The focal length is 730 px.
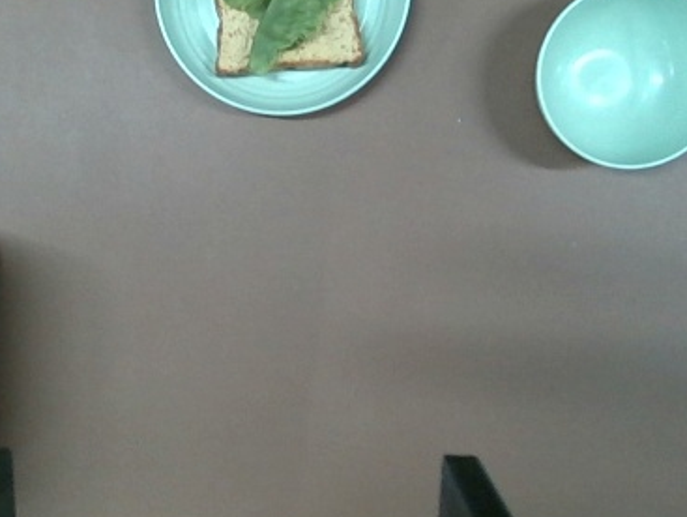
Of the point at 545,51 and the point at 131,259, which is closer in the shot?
the point at 545,51

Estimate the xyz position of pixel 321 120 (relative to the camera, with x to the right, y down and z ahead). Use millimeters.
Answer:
(-19, -112, 585)

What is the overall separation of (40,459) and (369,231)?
345 millimetres

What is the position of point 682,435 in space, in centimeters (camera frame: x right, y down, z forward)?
(27.4, 14.3, 62.6)

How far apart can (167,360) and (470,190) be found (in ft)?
0.943

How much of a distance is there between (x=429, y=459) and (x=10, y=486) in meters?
0.509

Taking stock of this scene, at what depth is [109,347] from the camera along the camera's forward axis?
60.3cm

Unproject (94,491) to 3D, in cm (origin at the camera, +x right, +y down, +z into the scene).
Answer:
(-21.5, 20.1, 61.8)

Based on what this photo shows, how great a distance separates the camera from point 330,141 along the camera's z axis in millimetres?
587

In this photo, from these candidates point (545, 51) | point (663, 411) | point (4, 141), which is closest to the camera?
point (545, 51)

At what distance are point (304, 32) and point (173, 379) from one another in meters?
0.303

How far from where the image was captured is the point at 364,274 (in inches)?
23.68

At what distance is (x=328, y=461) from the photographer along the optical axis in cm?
62.0

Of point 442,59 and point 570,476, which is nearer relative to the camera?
point 442,59

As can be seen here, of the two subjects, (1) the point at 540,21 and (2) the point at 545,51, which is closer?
(2) the point at 545,51

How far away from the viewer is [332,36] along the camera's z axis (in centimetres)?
55.3

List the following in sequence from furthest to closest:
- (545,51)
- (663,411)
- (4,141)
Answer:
(663,411) → (4,141) → (545,51)

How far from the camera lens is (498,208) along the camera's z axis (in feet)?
1.962

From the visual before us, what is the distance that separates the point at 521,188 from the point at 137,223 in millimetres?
314

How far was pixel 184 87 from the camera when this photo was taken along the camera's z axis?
57.7cm

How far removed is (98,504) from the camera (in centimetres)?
62.0

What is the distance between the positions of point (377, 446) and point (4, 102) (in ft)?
1.390

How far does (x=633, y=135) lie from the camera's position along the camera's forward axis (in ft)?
1.880
